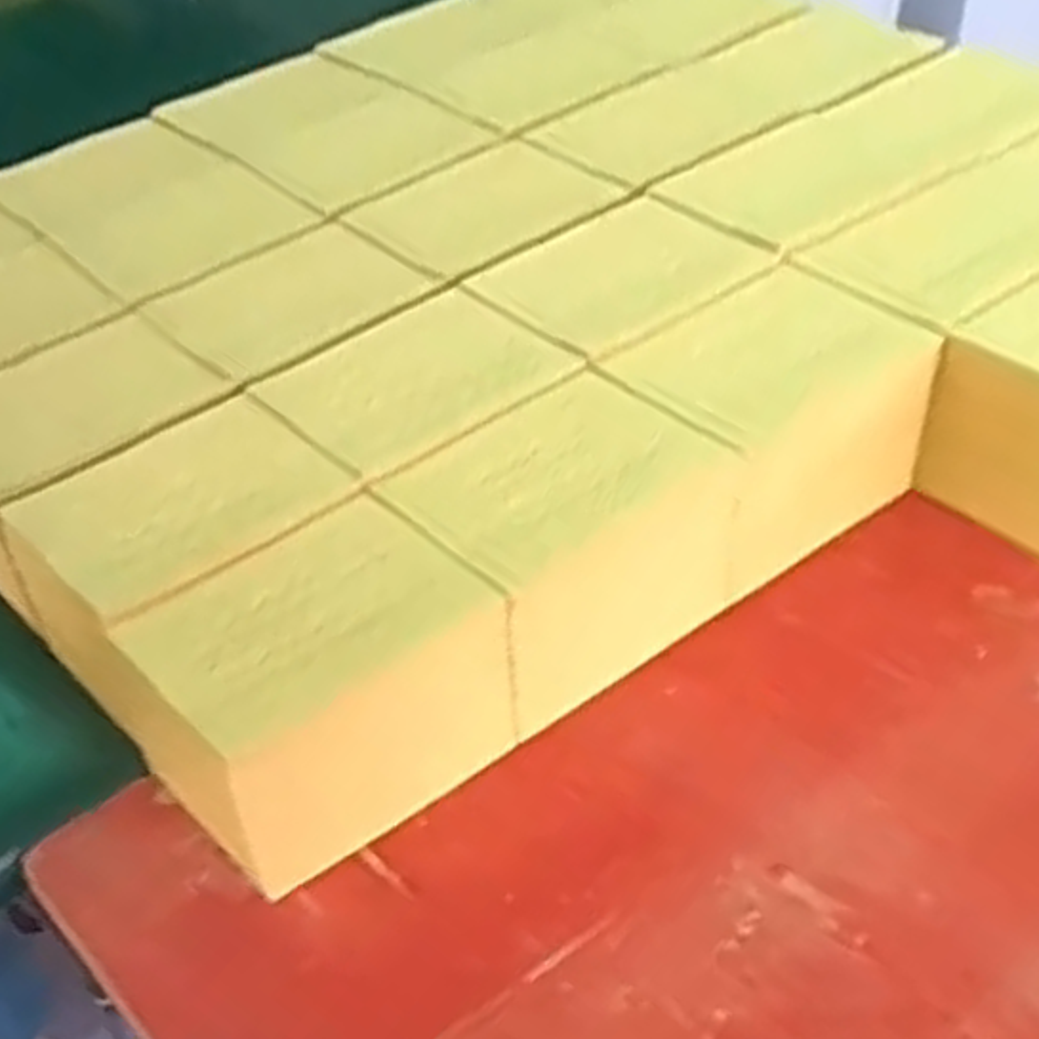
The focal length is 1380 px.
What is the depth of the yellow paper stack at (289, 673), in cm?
70.7
